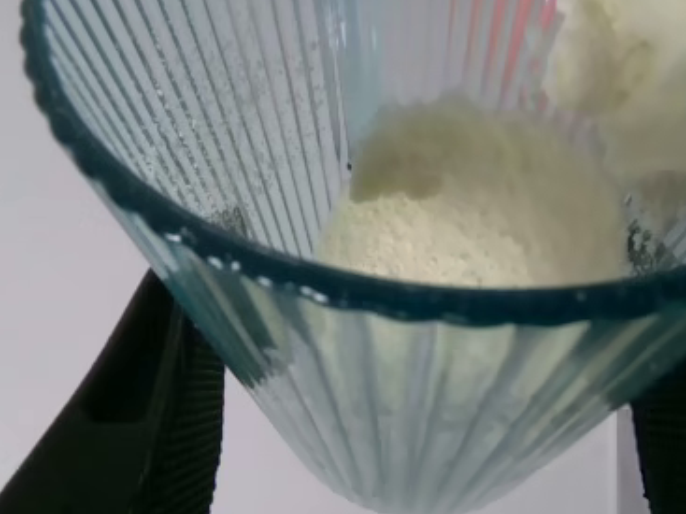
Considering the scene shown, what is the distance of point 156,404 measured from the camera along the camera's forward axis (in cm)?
7.9

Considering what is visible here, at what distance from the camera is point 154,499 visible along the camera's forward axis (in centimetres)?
7.4

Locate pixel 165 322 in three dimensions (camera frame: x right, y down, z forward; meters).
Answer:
(-0.026, 0.010, 0.090)

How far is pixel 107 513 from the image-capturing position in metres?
0.068

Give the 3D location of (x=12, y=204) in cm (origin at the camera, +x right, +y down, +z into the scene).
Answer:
(-21.7, -3.4, 40.3)

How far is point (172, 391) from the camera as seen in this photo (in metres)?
0.081

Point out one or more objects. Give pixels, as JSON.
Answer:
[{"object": "ribbed cup", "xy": [453, 210]}]

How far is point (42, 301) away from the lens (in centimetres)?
42.2

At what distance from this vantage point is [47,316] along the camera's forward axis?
0.425m

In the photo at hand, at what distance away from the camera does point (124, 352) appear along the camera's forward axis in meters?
0.086

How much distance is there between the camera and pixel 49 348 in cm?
43.0
